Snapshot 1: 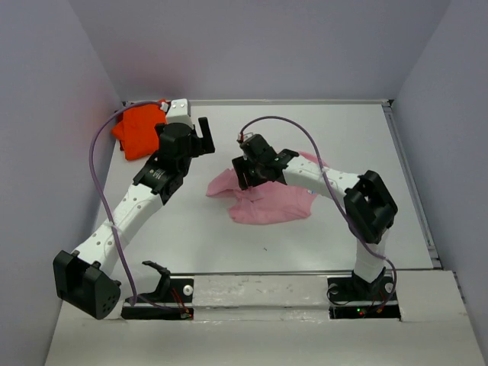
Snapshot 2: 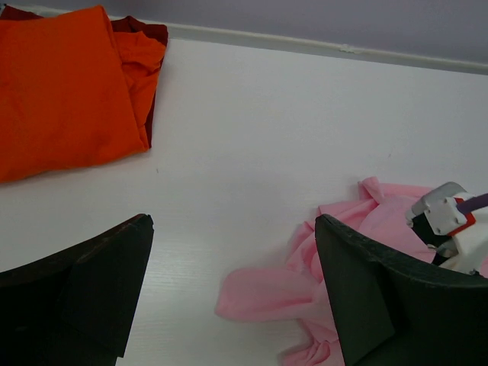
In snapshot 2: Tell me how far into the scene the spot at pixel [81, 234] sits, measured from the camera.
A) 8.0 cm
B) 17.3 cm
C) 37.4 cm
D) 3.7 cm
C)
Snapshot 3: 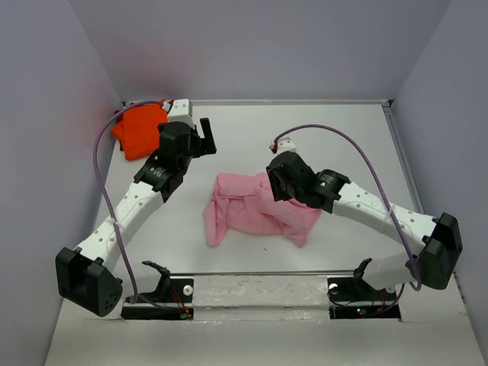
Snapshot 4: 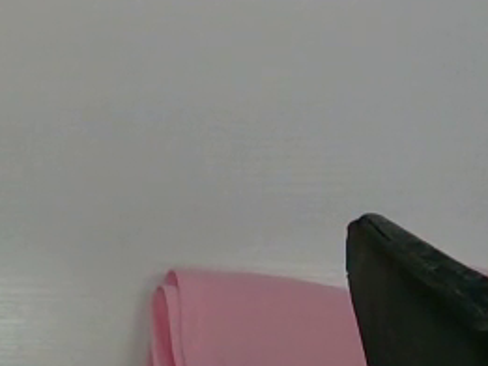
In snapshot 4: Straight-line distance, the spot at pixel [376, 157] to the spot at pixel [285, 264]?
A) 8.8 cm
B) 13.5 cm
A)
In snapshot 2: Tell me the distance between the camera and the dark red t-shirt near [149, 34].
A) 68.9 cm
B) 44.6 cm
B)
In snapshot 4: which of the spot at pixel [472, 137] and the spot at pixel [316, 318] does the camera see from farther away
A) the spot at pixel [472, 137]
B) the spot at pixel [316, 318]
A)
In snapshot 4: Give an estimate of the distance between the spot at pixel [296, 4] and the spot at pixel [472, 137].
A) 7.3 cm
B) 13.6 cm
B)
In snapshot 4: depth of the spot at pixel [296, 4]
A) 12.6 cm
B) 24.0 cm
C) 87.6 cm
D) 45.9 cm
D)
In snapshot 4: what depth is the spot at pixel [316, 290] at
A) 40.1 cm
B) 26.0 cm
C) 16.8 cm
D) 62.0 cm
A)
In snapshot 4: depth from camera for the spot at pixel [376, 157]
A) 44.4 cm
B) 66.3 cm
A)
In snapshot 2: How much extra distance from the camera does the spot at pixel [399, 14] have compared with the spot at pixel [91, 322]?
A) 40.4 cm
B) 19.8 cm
A)
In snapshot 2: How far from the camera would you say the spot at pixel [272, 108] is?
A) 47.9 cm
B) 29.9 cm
A)
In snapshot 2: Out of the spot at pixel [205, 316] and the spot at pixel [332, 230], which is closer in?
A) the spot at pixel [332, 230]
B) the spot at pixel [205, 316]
A)
